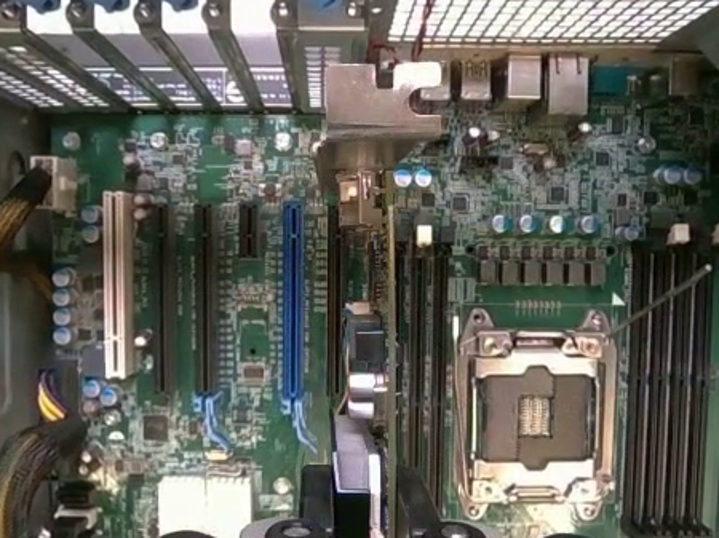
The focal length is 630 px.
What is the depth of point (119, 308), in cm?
28.7
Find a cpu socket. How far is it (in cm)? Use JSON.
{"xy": [534, 390], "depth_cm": 29.7}
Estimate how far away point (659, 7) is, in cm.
20.1
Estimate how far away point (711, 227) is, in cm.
29.2
